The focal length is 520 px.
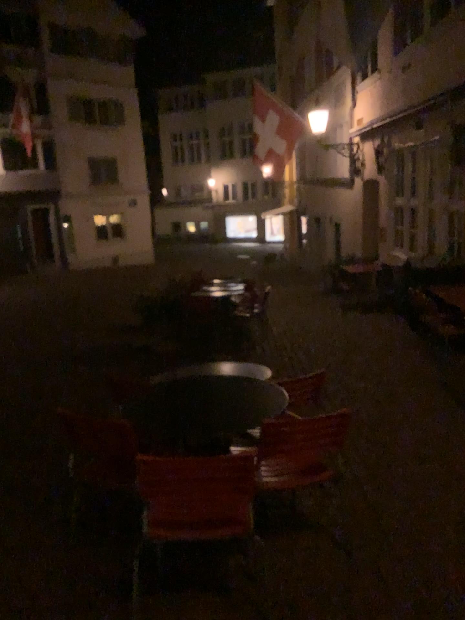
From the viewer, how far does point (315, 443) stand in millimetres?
2398

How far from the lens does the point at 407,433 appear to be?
12.8ft

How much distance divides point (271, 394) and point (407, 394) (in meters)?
2.61

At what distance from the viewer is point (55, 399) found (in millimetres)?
4941

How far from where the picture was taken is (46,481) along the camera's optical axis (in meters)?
3.30

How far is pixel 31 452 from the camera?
3.74 meters

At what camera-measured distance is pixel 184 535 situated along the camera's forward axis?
203 cm

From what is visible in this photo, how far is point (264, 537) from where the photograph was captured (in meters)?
2.67

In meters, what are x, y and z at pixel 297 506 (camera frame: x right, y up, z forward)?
(0.38, -1.15, 2.97)

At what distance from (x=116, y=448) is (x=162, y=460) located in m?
0.55

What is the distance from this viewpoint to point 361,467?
3.41 m

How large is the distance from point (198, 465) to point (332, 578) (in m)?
0.98

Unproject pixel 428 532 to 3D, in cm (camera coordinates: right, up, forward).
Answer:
(100, -117, 265)

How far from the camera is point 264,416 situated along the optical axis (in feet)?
7.73

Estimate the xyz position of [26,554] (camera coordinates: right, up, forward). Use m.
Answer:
(-1.00, -1.23, 2.55)
